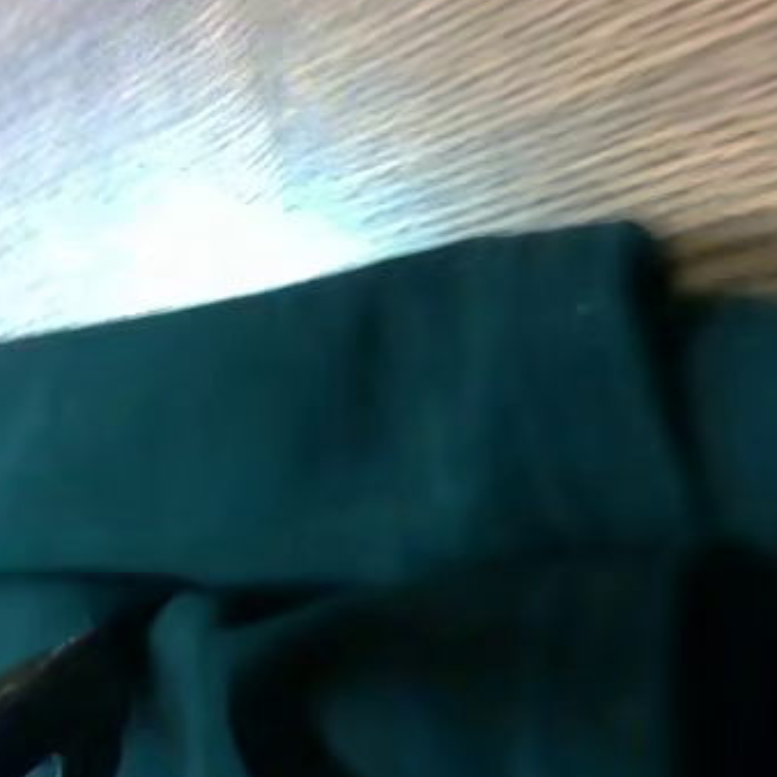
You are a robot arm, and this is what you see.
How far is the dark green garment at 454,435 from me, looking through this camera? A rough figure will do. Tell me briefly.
Looks like 11 cm.
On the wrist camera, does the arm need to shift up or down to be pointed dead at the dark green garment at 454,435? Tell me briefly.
The answer is up.
